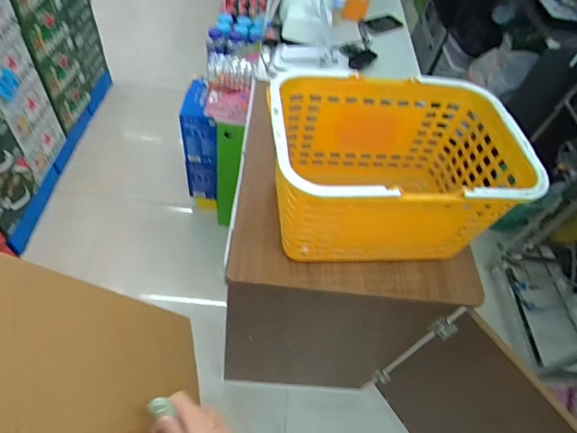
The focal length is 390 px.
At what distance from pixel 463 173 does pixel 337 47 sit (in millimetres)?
600

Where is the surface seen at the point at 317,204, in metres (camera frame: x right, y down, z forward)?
(0.043, -0.018, 0.591)

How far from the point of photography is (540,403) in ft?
2.391

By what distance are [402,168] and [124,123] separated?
5.121 ft

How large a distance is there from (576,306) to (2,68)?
2315 millimetres

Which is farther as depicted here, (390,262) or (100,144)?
(100,144)

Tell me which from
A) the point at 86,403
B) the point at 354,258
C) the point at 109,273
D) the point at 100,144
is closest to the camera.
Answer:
the point at 86,403

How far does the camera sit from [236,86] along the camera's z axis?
1.169 meters

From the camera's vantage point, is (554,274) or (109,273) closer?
(109,273)

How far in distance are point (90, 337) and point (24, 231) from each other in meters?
1.250

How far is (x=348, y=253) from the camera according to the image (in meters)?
0.708

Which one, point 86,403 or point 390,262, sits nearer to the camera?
point 86,403

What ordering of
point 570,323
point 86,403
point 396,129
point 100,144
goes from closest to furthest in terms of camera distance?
point 86,403 < point 396,129 < point 570,323 < point 100,144

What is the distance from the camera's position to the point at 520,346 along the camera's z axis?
1.414m

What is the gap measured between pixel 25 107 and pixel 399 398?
1.598 meters

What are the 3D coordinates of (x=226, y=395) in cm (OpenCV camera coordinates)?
(-18.8, 54.5, 118.4)

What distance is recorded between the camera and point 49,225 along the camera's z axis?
1582 mm

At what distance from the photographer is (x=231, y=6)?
1355 millimetres

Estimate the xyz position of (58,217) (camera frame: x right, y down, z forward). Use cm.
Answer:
(-95.3, 0.4, 161.0)

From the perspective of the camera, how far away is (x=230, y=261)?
2.404 feet

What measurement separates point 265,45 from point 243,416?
3.638 ft

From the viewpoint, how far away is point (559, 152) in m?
1.473

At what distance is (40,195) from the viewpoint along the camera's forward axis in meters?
1.552
